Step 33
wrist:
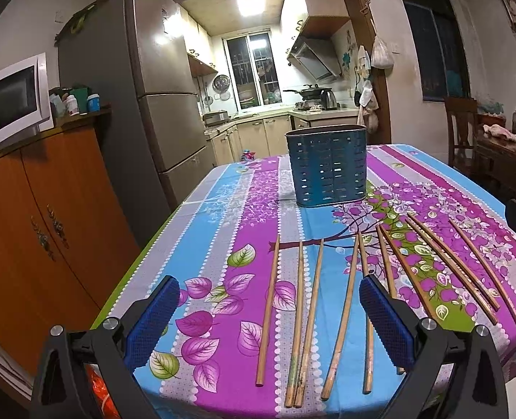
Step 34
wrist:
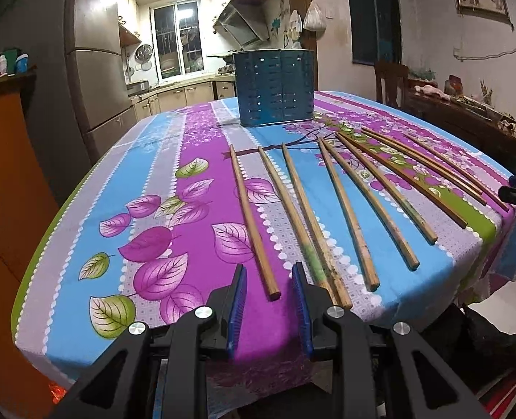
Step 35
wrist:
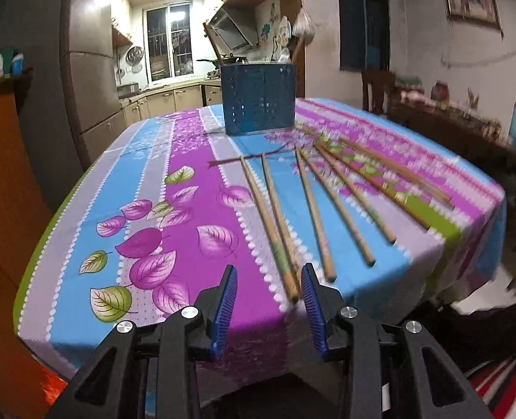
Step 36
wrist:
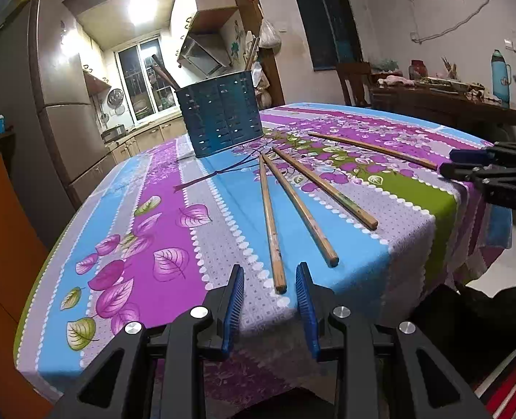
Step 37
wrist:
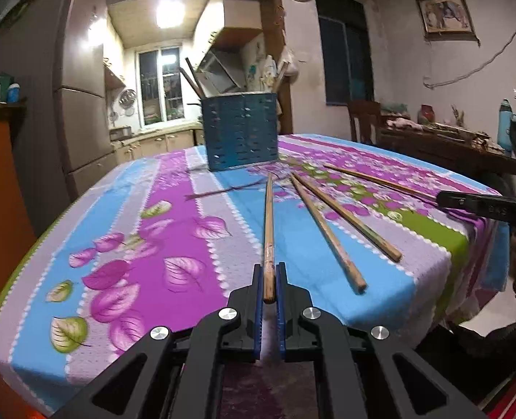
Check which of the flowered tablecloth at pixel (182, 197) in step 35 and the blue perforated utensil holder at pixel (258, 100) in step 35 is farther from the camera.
The blue perforated utensil holder.

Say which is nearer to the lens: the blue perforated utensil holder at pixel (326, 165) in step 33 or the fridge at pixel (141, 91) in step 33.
The blue perforated utensil holder.

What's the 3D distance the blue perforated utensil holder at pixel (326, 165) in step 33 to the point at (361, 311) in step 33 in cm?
About 26.3 centimeters.

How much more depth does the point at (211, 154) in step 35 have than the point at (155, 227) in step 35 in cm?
About 14.2 centimeters.

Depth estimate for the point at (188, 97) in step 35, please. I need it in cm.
About 275.5 centimeters.

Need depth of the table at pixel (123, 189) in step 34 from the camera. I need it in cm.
About 25.0 centimeters.

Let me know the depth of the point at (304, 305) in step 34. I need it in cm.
About 8.1 centimeters.

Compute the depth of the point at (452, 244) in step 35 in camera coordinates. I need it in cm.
About 16.9 centimeters.

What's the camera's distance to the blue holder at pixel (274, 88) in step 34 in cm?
About 35.4 centimeters.

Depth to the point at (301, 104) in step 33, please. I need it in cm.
About 224.8 centimeters.

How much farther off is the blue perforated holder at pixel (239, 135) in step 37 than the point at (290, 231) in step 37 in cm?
About 20.1 centimeters.

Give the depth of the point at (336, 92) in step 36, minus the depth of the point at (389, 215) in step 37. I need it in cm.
158.0 centimeters.

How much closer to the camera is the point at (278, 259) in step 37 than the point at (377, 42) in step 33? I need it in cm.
90.8 centimeters.

